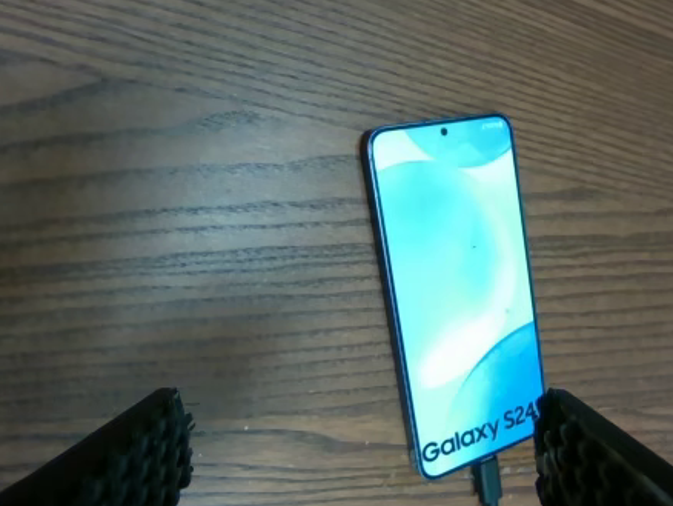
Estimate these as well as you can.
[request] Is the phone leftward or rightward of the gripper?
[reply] right
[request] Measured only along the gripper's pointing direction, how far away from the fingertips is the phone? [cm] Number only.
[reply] 12.1
